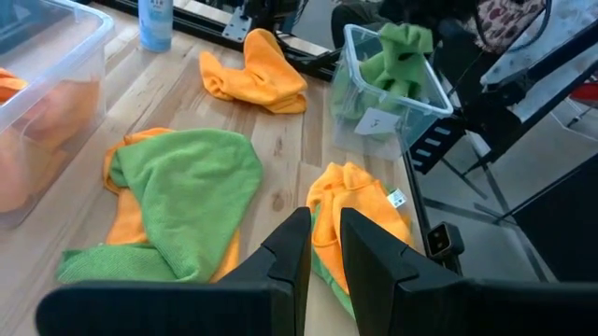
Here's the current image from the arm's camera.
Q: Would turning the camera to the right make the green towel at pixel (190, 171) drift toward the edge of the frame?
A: yes
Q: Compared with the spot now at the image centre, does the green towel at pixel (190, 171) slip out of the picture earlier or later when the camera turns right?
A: earlier
